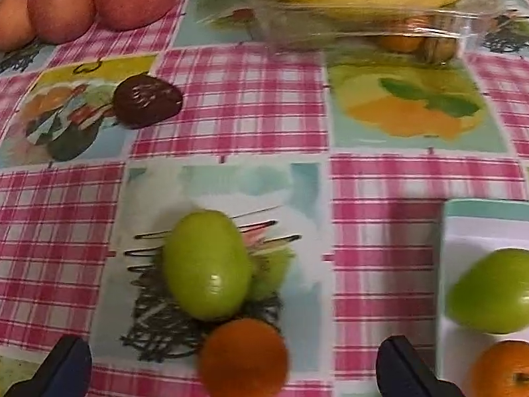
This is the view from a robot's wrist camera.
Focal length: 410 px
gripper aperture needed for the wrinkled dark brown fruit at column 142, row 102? ~4.3 centimeters
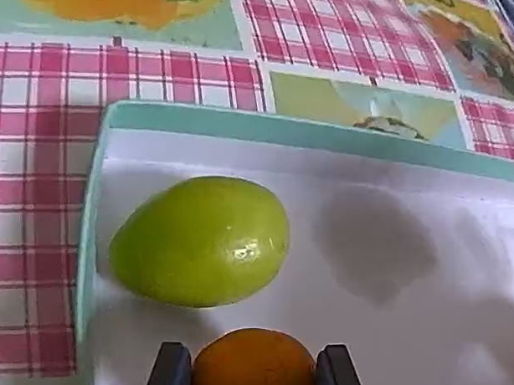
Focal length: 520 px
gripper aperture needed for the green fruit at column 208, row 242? ~3.6 centimeters
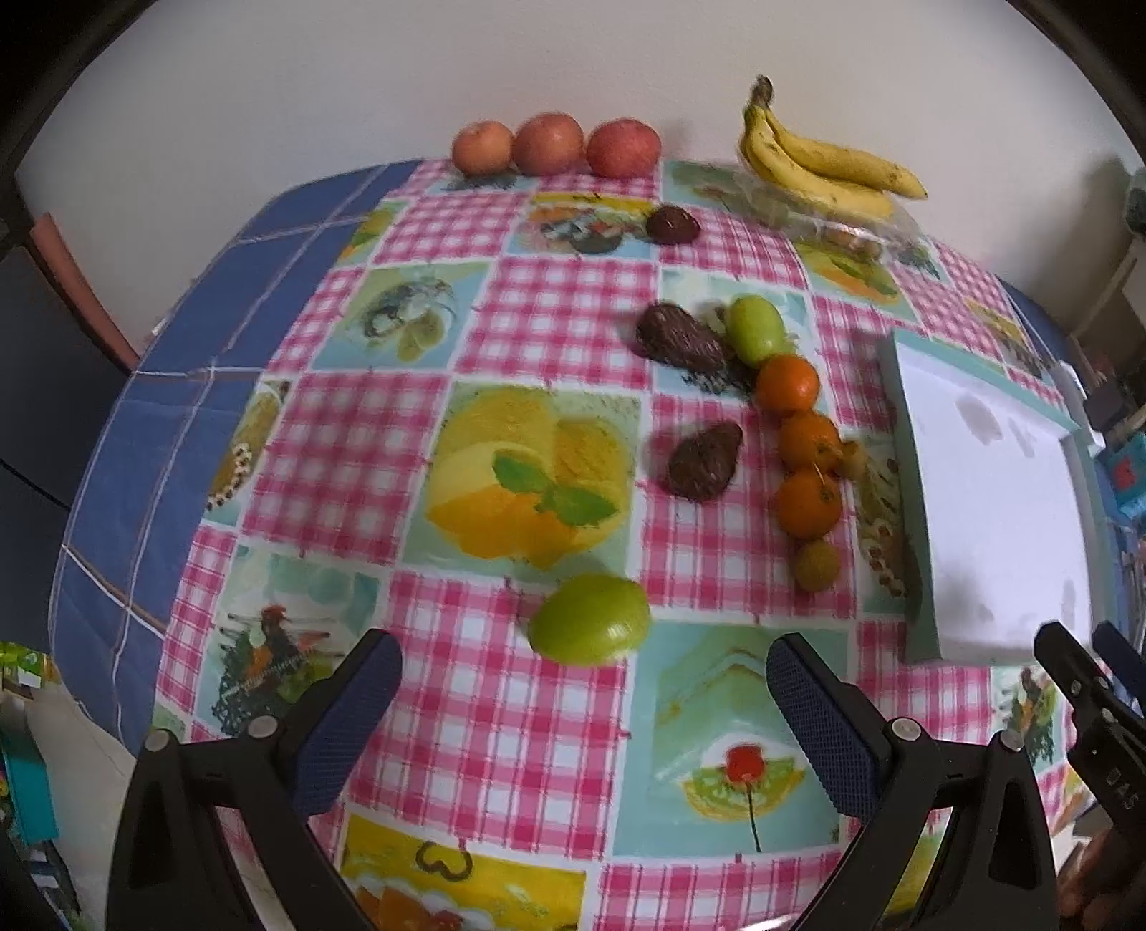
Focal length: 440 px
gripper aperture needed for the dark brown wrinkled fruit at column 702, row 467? ~3.1 centimeters
